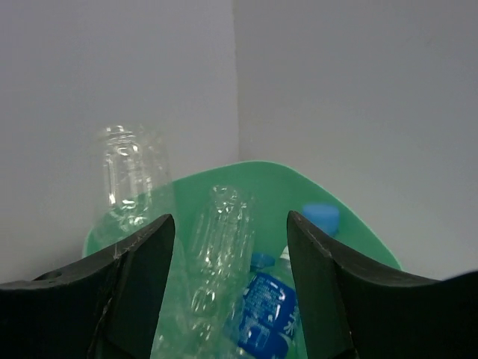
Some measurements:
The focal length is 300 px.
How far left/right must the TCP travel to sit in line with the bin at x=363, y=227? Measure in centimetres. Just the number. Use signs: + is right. 10.6
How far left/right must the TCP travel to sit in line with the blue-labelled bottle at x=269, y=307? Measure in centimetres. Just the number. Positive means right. 3.1
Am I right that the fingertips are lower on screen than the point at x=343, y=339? no
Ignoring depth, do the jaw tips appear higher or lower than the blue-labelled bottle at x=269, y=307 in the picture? higher
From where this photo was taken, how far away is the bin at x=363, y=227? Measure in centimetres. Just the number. 24.2
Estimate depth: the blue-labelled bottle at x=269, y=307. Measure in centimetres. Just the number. 26.0
